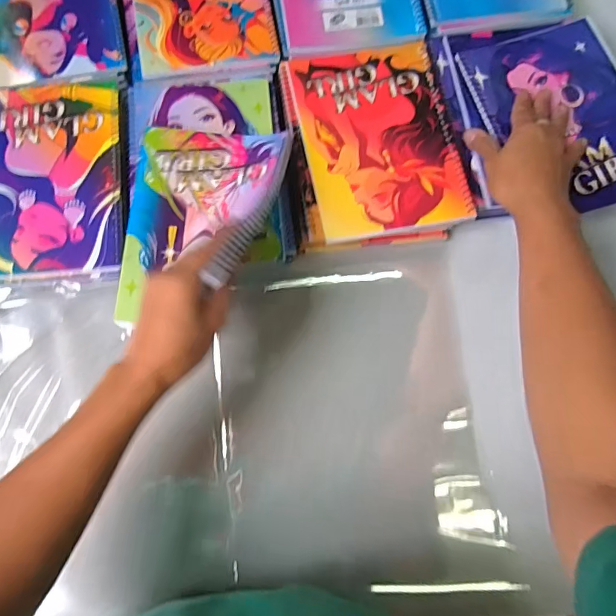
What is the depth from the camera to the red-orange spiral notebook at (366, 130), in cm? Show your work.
Opposite edges: (357, 51), (402, 232)
True size across the view ≈ 18.8 cm
Size in pixels = sqrt((402 - 357)^2 + (232 - 51)^2) = 187 px
Focal length ≈ 450 px
Distance from the camera = focal length * true size / size in pixels = 450 * 18.8 / 187 = 45.2 cm
